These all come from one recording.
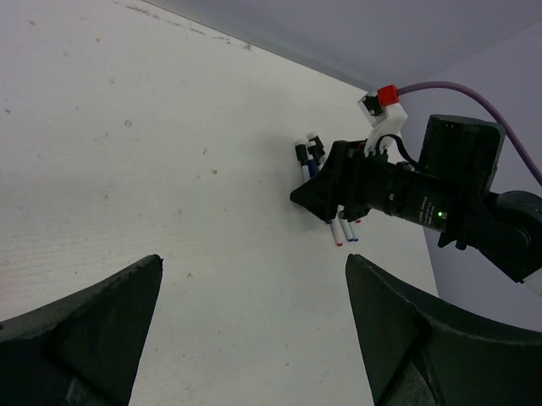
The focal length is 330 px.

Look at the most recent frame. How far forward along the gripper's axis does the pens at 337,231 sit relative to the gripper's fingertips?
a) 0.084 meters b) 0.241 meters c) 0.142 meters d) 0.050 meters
b
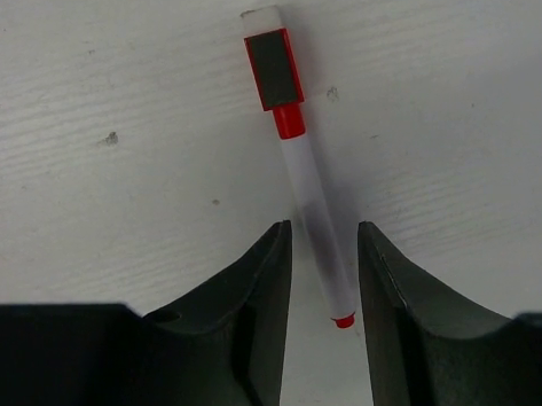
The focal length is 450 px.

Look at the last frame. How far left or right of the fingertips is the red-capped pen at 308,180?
0.005 meters left
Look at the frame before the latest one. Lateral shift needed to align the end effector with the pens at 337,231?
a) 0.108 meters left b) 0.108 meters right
b
